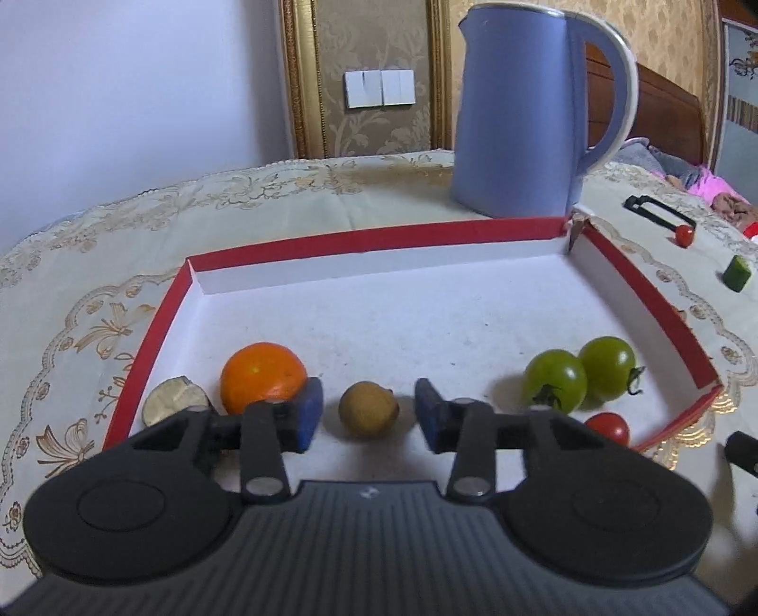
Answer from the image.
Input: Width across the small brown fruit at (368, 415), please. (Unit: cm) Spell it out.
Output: three centimetres
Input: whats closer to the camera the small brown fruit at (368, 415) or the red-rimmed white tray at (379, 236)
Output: the small brown fruit
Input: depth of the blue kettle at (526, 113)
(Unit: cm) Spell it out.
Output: twenty-seven centimetres
